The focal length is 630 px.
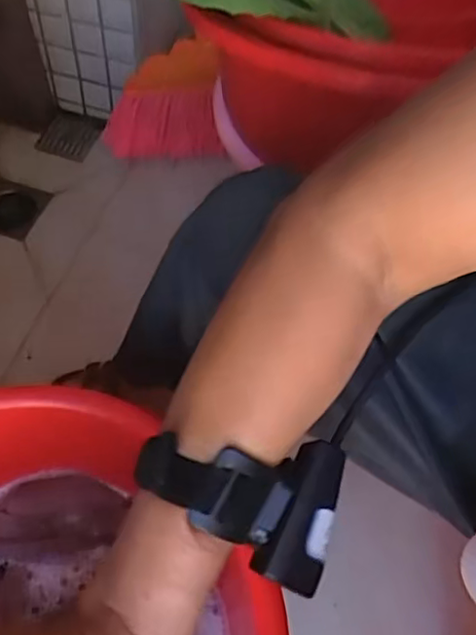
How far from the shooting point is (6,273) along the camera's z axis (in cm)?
91.3

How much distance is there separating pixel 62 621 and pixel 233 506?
0.088 meters

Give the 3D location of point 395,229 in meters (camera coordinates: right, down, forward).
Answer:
(0.062, -0.035, 0.252)

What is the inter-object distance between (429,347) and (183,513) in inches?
7.20

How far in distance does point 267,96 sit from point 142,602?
39.0 centimetres

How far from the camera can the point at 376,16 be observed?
51.6 centimetres

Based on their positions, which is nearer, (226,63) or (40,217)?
(226,63)

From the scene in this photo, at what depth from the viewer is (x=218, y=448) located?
0.267 m

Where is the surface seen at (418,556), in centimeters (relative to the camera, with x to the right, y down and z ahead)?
(18.7, 24.9, 66.8)

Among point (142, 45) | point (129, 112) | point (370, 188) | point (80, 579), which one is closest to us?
point (370, 188)

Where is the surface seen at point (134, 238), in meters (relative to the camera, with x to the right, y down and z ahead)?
(-0.149, -0.114, 0.902)

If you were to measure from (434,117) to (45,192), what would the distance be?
2.753 ft

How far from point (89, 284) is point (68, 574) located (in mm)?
439

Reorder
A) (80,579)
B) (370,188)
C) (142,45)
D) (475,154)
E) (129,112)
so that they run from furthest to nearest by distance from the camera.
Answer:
1. (129,112)
2. (142,45)
3. (80,579)
4. (370,188)
5. (475,154)

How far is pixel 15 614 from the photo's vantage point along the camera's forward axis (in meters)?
0.476

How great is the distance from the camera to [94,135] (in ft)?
3.370

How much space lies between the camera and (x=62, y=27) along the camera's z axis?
3.004ft

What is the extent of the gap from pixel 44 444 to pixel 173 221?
51.1 centimetres

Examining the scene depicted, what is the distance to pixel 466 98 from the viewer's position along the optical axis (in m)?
0.234

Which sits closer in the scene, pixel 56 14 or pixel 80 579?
pixel 80 579

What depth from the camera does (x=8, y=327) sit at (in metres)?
0.895

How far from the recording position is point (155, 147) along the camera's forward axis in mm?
996
